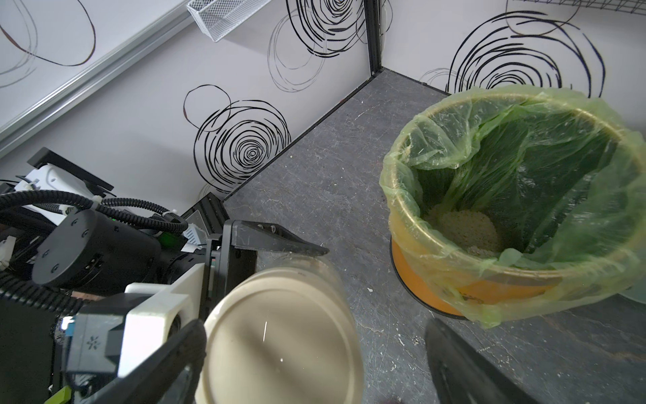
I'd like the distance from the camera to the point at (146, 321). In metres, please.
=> approximately 0.113 metres
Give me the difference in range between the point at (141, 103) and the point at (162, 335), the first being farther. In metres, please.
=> approximately 0.403 metres
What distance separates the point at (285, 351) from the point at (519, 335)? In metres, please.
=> approximately 0.460 metres
